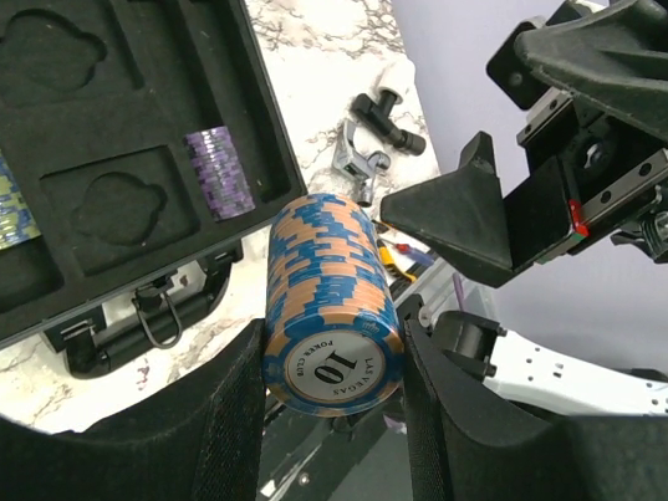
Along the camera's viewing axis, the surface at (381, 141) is 63.5 cm out.
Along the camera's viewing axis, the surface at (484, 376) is 47.9 cm out.
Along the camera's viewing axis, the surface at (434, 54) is 70.6 cm out.
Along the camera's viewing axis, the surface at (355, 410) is 14.2 cm out.
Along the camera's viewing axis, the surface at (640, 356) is 72.4 cm out.
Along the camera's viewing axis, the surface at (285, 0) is 53.2 cm out.
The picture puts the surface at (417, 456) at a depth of 10.5 cm.
